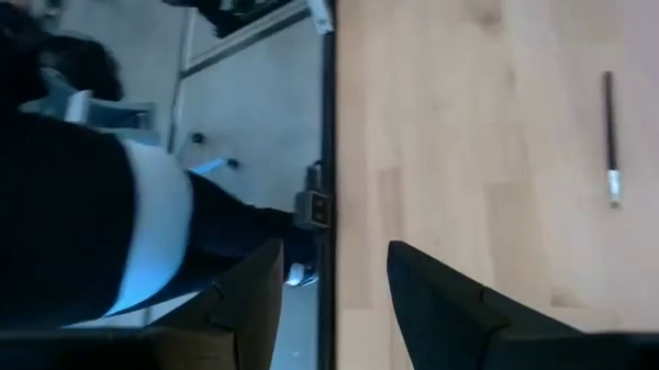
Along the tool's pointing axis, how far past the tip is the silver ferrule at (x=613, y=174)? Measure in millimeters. Close to 226 millimeters.
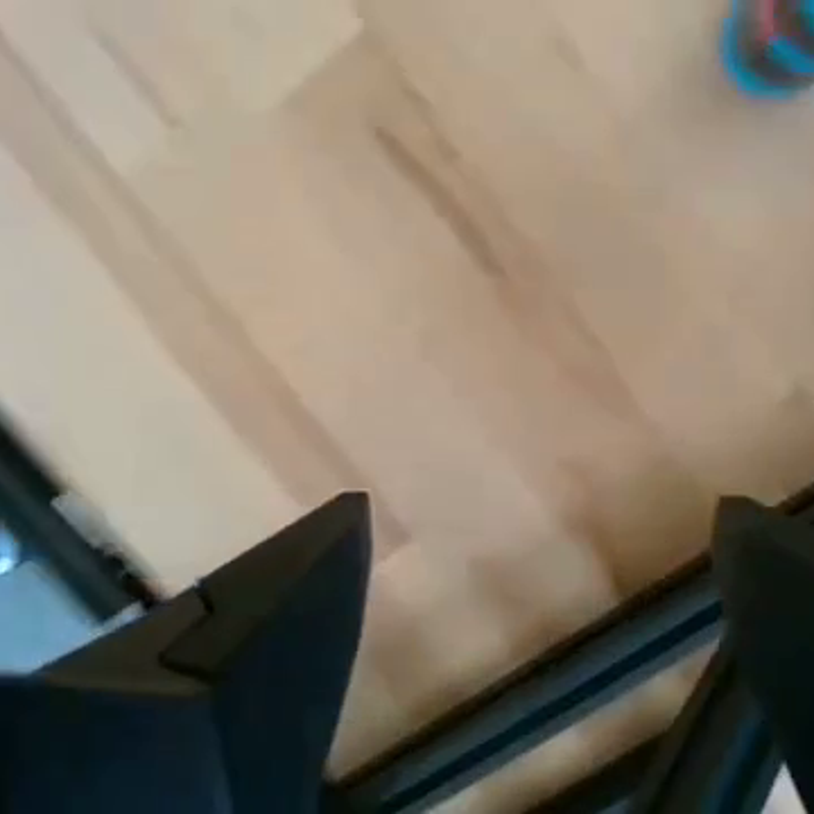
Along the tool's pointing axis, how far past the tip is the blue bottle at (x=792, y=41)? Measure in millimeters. Close to 99 millimeters.
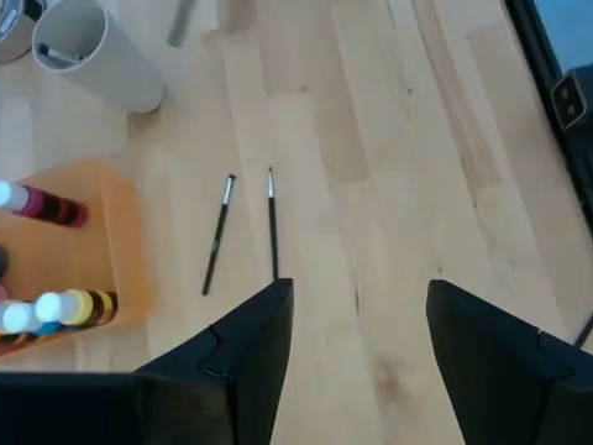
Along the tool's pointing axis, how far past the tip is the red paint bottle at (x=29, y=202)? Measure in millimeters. Close to 302 millimeters.
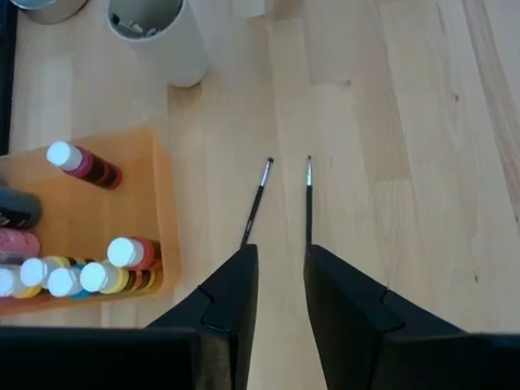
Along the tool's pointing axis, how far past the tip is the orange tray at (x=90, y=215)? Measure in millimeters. Close to 318 millimeters.
